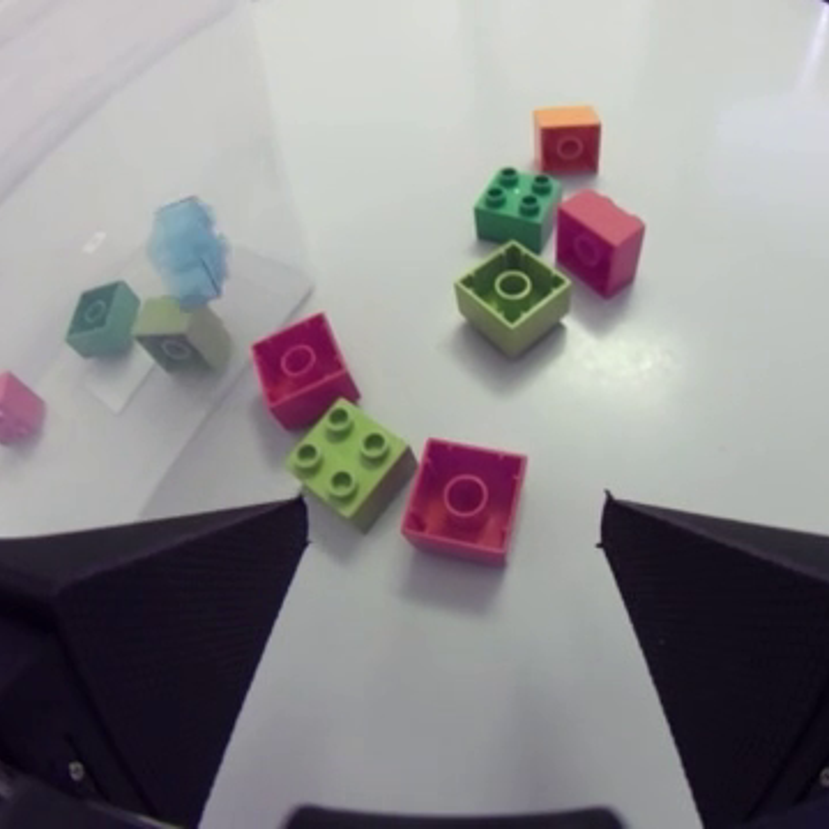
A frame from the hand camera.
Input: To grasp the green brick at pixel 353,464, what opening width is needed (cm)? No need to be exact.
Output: 4 centimetres.
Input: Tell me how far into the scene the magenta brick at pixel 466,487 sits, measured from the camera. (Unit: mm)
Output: 158 millimetres.
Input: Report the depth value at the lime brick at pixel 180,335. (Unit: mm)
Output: 169 millimetres.
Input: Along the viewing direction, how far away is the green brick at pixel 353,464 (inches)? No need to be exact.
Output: 6 inches.
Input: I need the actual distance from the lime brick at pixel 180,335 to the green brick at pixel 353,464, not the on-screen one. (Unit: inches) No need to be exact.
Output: 3 inches.
